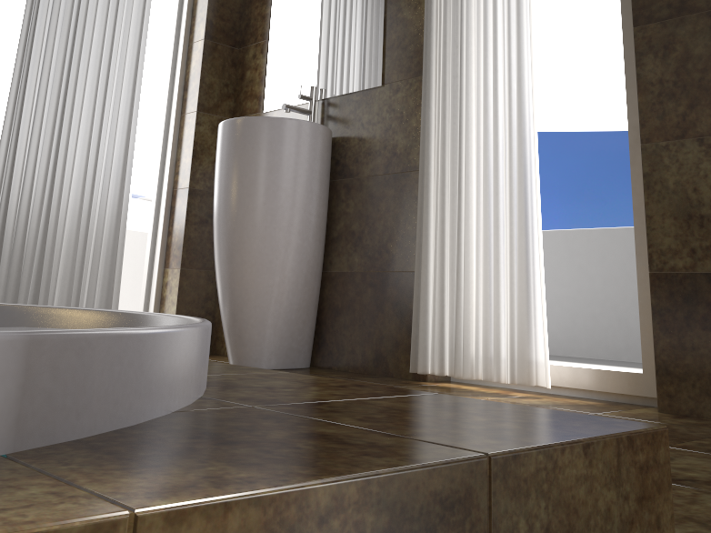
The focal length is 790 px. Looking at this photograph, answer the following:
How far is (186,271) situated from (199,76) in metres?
0.89

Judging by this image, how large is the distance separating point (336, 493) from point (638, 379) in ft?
6.39

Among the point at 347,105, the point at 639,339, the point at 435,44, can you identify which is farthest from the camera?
the point at 639,339

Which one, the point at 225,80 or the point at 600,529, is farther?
the point at 225,80

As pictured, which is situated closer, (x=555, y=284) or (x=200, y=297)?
(x=200, y=297)

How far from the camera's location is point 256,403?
1.00 m

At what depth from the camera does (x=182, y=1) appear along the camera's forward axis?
12.4ft

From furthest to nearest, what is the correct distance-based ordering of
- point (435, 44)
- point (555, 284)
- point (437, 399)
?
1. point (555, 284)
2. point (435, 44)
3. point (437, 399)

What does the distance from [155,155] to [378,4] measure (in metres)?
1.38

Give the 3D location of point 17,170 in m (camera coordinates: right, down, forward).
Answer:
(-1.29, -0.36, 3.02)

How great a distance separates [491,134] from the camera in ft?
8.53

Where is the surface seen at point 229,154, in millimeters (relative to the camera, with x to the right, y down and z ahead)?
(-476, -416, 2962)

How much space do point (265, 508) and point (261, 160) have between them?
95.4 inches

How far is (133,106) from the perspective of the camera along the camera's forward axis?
3.33 m

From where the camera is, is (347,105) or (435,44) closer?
(435,44)

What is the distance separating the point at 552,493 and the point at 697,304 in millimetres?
1531

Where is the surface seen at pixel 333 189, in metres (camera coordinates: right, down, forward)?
(-0.09, -0.31, 3.20)

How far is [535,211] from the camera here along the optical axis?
8.19 feet

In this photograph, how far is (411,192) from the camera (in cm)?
289

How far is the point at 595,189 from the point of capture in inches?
646

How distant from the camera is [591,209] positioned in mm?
16411

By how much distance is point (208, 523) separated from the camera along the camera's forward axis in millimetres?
532

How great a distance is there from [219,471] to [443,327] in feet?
6.91
